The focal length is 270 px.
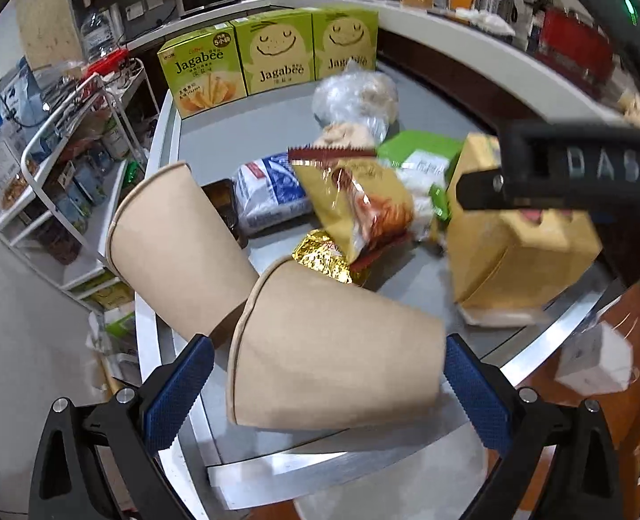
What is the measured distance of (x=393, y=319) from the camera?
0.356 feet

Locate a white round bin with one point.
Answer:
[395,507]

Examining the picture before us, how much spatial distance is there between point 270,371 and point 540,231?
0.138 metres

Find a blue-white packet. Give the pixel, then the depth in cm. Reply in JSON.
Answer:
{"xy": [270, 192], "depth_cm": 18.4}

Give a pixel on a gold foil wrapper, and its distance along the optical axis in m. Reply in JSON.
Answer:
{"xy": [323, 258], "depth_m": 0.166}

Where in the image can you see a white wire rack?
[62,174]

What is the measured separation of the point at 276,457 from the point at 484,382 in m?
0.114

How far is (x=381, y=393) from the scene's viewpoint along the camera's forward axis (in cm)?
9.4

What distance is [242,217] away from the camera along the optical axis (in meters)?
0.181

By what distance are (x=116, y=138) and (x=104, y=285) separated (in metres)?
0.463

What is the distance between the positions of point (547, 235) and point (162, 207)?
193 millimetres

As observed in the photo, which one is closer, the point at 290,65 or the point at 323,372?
the point at 323,372

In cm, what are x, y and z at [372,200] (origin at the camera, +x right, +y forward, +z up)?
(2.9, 14.8, 3.3)

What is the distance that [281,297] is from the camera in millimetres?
118

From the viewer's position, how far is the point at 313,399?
9.7 centimetres

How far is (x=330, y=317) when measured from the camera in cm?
11.0

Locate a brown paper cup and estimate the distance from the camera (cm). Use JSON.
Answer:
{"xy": [333, 356], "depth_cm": 10.1}

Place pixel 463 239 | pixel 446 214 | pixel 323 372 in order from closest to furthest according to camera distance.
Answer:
1. pixel 323 372
2. pixel 463 239
3. pixel 446 214

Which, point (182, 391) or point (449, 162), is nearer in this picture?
point (182, 391)

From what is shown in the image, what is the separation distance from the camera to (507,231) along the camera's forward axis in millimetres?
102

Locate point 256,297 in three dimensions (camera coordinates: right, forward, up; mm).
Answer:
(-28, 119, -17)

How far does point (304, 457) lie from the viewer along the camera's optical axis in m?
0.117
